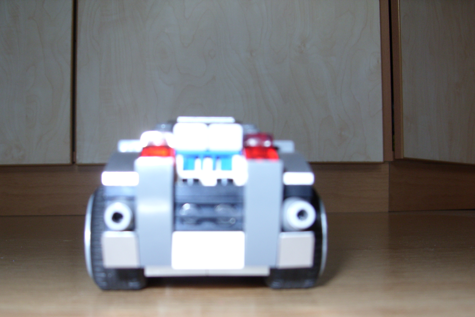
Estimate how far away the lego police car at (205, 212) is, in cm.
20.6
